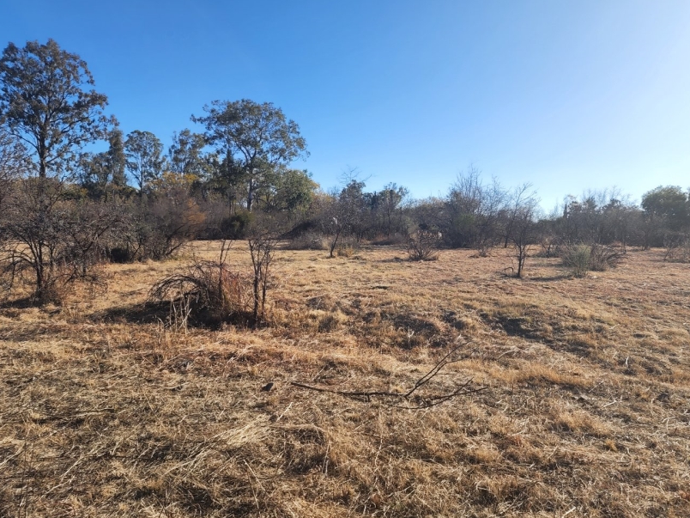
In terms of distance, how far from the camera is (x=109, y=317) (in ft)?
16.5

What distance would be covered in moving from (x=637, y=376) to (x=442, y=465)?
3085 mm

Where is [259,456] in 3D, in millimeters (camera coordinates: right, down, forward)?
(-567, 1307, 2189)

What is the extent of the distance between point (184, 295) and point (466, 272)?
824cm

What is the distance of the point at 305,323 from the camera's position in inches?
206

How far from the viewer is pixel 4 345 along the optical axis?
3.78 metres

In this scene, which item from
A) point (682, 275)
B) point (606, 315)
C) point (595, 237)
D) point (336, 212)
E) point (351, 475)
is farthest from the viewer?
point (336, 212)

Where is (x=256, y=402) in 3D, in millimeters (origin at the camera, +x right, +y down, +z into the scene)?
(-776, 1249, 2894)

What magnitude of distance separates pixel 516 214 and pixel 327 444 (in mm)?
21900

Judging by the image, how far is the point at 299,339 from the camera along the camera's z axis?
466cm

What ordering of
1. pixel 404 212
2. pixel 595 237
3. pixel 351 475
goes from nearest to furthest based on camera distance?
pixel 351 475 → pixel 595 237 → pixel 404 212

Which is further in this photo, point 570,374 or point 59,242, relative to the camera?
point 59,242

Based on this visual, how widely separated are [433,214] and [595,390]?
23.3m

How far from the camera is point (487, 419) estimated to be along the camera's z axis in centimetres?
279

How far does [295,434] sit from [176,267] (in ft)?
30.1

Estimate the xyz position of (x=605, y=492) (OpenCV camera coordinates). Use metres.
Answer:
(1.56, 1.40, 2.02)

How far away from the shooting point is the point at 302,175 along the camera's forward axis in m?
29.5

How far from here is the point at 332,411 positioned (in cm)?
281

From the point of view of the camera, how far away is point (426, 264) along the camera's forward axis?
12.7m

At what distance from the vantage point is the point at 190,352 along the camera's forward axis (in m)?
3.84

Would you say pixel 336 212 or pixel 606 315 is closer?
pixel 606 315

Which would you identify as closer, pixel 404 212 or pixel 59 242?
pixel 59 242

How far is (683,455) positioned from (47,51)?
28.3 metres
